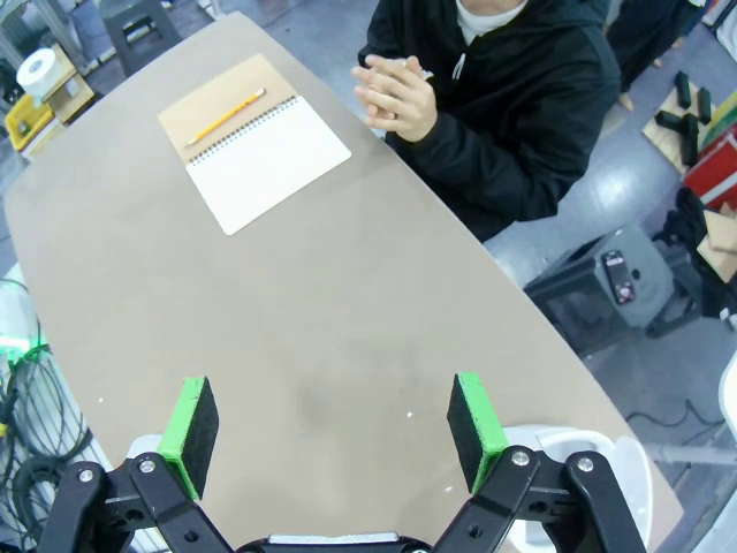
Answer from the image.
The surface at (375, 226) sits 55.3 cm from the camera.
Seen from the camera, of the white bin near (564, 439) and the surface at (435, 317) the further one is the surface at (435, 317).
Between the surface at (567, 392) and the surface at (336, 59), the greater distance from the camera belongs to the surface at (336, 59).
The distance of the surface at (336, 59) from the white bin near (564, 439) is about 182.2 cm.
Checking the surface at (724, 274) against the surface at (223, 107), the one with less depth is the surface at (223, 107).
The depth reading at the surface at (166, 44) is 172.4 cm.
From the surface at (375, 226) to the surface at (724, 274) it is 117.7 cm.
